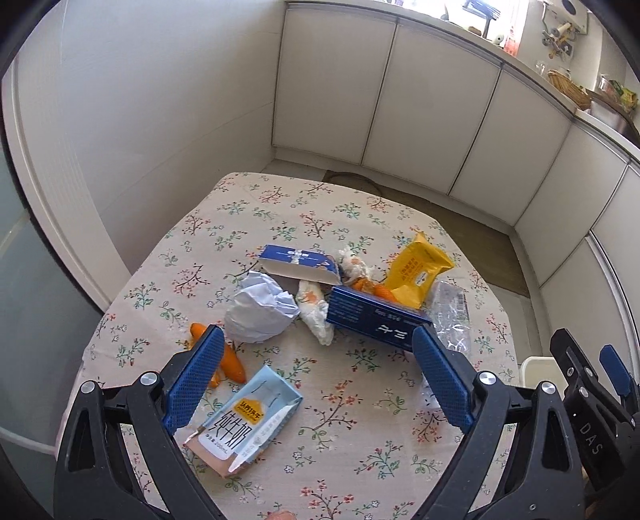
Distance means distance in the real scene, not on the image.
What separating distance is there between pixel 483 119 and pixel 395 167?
43.0 centimetres

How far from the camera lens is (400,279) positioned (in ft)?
1.12

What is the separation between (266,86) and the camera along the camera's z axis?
28.54 inches

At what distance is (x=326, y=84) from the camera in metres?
0.74

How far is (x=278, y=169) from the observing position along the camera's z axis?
3.357ft

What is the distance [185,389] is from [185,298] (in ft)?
0.83

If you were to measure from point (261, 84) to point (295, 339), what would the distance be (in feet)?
2.76

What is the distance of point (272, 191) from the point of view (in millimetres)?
447

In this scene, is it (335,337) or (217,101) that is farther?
(217,101)

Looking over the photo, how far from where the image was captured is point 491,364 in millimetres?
280

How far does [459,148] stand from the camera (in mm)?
778

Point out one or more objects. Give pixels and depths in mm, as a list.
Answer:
- light-blue milk carton (244,424): 186 mm
- white wall (139,140): 336 mm
- floral tablecloth (280,208): 413 mm
- crumpled white paper ball (260,309): 232 mm
- yellow wrapper (418,272): 345 mm

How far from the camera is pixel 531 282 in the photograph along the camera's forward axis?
0.76m

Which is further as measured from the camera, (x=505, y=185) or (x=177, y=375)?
(x=505, y=185)

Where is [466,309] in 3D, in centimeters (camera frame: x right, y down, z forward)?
(20.5, 6.7, 29.6)

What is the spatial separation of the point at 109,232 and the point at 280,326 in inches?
15.26

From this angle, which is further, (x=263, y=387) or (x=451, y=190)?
(x=451, y=190)

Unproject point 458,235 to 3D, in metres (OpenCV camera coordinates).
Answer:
(0.578, -0.111, 0.909)
